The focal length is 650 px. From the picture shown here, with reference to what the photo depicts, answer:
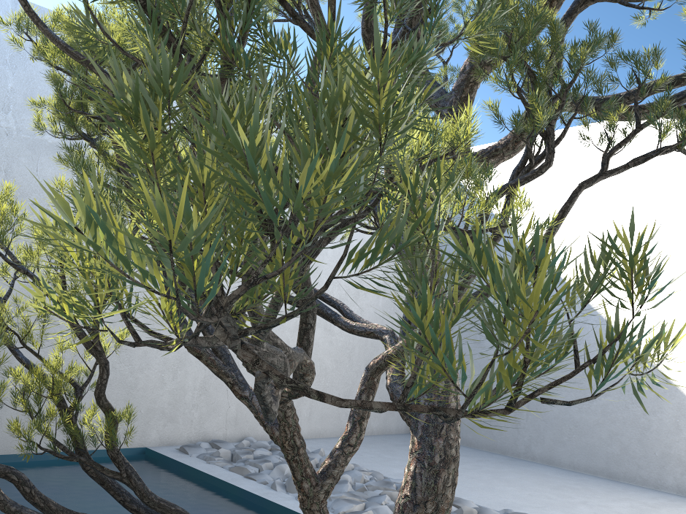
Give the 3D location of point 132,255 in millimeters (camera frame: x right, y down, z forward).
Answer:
(-71, -1, 220)

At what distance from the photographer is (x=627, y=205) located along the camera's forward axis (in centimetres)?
492

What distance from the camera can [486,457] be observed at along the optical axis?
5173 millimetres

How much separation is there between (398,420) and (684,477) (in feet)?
8.29

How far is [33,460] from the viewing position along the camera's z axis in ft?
12.9

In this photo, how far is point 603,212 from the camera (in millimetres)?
5054

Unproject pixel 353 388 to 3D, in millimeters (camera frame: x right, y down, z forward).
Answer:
(98, 1179, 5715)

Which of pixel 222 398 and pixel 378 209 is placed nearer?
pixel 378 209

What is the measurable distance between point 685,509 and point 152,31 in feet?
14.6

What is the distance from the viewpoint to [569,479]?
14.9 ft

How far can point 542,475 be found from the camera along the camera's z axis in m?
4.60

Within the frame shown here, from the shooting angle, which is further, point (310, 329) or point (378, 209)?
point (310, 329)

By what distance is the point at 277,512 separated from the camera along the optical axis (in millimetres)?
3232

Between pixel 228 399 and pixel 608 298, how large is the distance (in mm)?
3000

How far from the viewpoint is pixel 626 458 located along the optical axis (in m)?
4.61

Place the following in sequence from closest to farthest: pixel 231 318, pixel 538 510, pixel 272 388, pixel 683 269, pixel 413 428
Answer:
1. pixel 231 318
2. pixel 272 388
3. pixel 413 428
4. pixel 538 510
5. pixel 683 269

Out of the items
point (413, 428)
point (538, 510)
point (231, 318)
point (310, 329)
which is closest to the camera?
point (231, 318)

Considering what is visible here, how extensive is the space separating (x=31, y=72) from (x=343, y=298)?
291 cm

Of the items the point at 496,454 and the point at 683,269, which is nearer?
the point at 683,269

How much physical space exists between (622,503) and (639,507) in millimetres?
98

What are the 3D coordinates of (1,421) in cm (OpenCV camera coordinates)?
(-205, 99, 383)

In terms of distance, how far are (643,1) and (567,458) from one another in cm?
403

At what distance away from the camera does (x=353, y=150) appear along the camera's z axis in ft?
0.90
